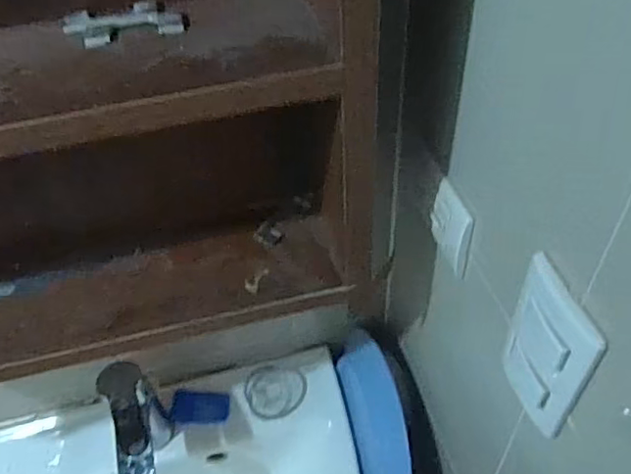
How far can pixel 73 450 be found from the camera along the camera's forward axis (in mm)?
767

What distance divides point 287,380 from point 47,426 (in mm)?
319

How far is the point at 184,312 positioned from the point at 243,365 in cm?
30.9

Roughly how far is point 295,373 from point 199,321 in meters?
0.319

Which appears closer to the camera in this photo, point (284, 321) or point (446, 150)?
point (446, 150)

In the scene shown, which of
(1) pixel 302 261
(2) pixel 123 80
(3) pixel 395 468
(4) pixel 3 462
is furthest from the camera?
(4) pixel 3 462

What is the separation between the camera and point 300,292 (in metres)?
0.489

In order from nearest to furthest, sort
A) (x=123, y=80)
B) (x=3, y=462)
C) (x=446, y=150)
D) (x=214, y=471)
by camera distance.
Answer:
1. (x=123, y=80)
2. (x=446, y=150)
3. (x=3, y=462)
4. (x=214, y=471)

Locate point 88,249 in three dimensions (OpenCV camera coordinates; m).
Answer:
(-0.219, 0.012, 0.557)

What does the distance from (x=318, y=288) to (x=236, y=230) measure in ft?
0.348

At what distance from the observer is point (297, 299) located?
0.486m

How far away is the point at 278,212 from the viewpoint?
0.553 metres

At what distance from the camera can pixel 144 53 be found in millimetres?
361

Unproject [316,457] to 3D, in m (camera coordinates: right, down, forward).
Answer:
(0.002, 0.281, 0.733)

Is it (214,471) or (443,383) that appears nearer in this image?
(443,383)

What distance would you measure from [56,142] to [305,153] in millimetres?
263

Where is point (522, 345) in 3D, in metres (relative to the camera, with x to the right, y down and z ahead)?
(0.134, 0.070, 0.372)

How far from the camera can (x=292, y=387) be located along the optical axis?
75.7 centimetres

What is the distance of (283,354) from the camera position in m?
0.781

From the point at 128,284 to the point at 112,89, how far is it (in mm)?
216

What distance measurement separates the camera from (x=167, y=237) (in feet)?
1.838

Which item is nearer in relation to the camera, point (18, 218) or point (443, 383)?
point (18, 218)

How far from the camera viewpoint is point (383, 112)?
57.2 centimetres
